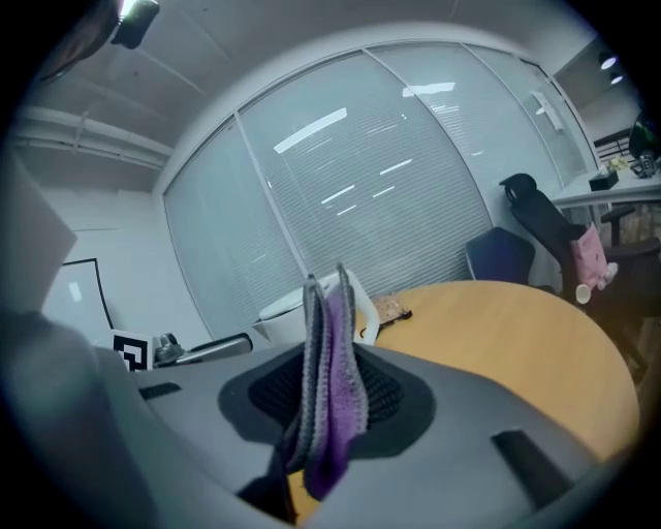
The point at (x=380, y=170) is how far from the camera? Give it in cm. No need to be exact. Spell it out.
Seventy-three centimetres.
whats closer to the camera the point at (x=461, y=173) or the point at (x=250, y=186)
The point at (x=461, y=173).
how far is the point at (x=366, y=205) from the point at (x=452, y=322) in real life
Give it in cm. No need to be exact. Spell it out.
Sixty-four centimetres.
